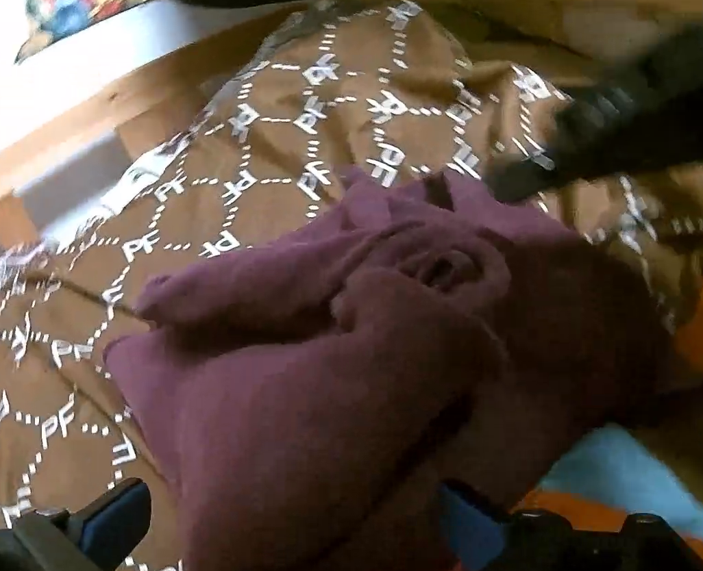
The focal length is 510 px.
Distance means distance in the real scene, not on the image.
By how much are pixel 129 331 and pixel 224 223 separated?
4.68 inches

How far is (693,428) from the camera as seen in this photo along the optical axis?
17.3 centimetres

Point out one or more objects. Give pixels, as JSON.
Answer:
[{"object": "maroon garment", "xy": [354, 357]}]

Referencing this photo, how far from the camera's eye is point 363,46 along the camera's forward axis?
450 mm

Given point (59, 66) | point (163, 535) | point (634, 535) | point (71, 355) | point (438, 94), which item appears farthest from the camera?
point (59, 66)

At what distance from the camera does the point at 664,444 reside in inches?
6.78

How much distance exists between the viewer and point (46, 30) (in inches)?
19.79

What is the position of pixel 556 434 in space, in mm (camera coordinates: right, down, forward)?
(83, 56, 186)

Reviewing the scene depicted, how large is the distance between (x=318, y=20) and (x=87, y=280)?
1.213 ft

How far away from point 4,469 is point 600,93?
387mm

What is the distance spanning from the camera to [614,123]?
12.8 cm

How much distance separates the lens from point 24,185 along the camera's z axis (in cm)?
49.3

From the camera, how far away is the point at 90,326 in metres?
0.350

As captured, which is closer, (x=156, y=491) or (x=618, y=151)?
(x=618, y=151)

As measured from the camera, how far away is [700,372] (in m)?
0.188

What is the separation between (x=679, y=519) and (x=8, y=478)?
14.87 inches

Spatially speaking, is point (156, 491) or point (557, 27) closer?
point (156, 491)

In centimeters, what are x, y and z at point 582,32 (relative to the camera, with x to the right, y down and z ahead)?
(24.5, -27.1, 45.1)
